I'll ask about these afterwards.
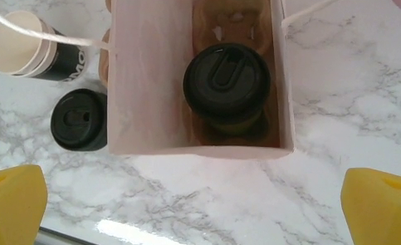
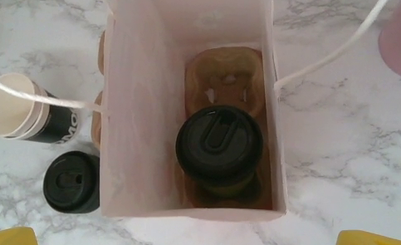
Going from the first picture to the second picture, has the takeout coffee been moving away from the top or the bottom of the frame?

The top

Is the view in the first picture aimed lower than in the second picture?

Yes

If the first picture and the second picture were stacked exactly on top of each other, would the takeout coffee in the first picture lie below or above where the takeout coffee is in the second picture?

Above

